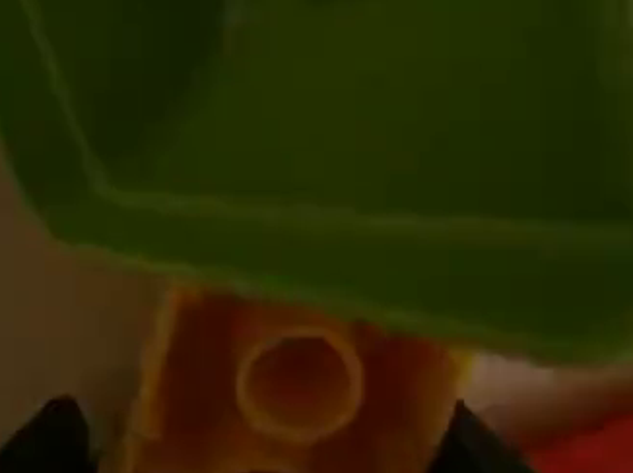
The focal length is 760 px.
1. In a straight line, how far is the yellow-orange block at x=278, y=462 from the fingertips (cm)?
2.0 cm.
